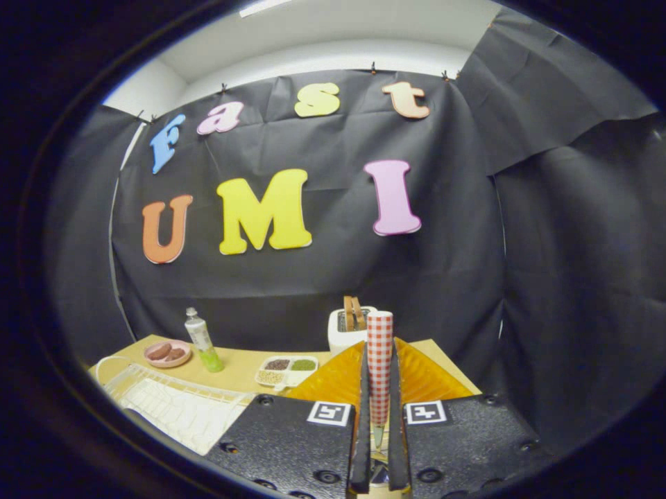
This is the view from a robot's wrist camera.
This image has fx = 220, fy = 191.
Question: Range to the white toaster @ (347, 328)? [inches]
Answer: About 16.5 inches.

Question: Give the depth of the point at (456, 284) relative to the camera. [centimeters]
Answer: About 69.2 centimeters.

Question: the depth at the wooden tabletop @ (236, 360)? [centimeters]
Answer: Somewhere near 55.2 centimeters.

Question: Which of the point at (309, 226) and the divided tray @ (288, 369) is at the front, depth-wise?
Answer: The divided tray @ (288, 369) is the nearer one.

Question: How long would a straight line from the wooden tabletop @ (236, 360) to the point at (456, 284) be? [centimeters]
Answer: They're about 79.7 centimeters apart.

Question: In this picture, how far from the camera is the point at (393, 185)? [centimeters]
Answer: I'd estimate 72.0 centimeters.

